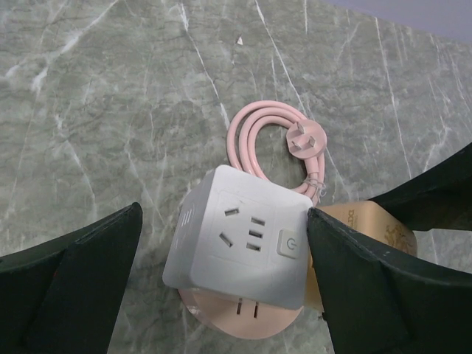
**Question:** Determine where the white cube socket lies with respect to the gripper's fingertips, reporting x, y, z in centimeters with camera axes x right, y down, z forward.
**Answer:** (0.8, 1.4, -1.6)

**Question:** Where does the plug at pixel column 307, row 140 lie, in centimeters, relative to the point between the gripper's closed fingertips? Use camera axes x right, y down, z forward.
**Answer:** (7.2, -5.3, 11.5)

